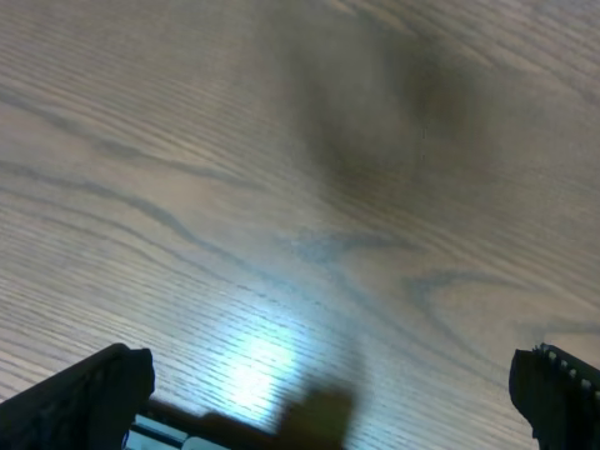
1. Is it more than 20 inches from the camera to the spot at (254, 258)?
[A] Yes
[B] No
B
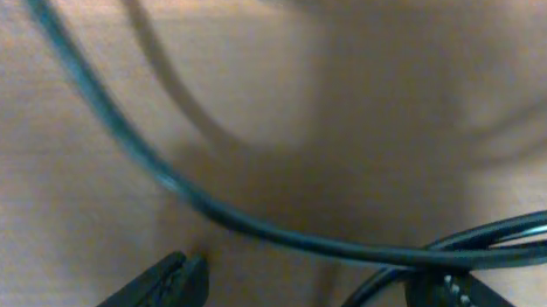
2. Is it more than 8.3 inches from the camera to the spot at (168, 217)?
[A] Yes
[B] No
B
